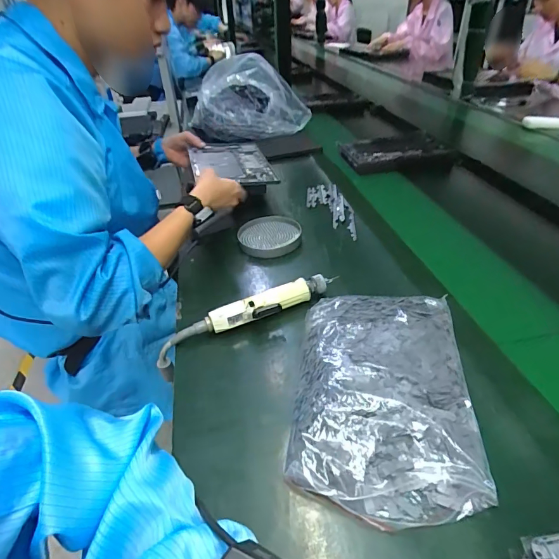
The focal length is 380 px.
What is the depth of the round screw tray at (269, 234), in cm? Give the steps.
Opposite edges: (238, 241), (302, 232)
Actual size ≈ 11.8 cm
Size in the image = √((302 - 238)² + (241 - 232)²) = 65 px
Depth = focal length × actual size / size in the image = 380 × 11.8 / 65 = 69.0 cm
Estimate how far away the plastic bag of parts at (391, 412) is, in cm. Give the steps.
Opposite edges: (388, 296), (388, 530)
Actual size ≈ 25.5 cm
Size in the image = 530 - 296 = 234 px
Depth = focal length × actual size / size in the image = 380 × 25.5 / 234 = 41.4 cm
